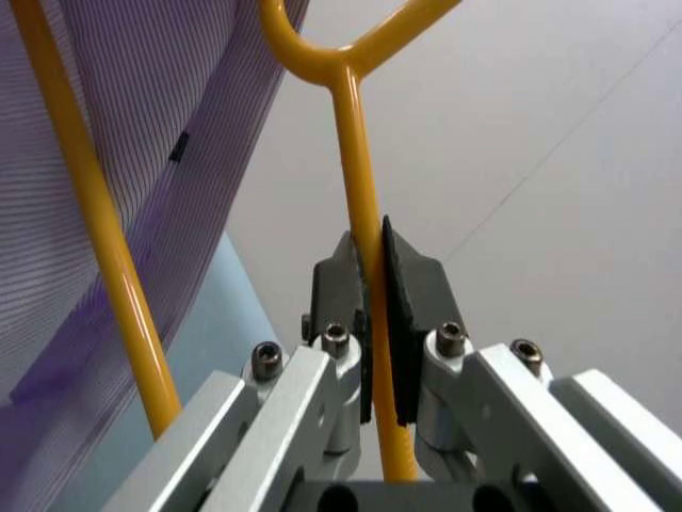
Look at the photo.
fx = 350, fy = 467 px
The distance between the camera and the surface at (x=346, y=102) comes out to 0.131 metres.
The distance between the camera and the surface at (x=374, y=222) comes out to 0.125 metres.
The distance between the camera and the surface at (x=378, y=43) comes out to 0.134 metres.
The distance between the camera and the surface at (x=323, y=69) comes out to 0.135 metres.
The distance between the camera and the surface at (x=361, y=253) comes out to 0.124 metres.
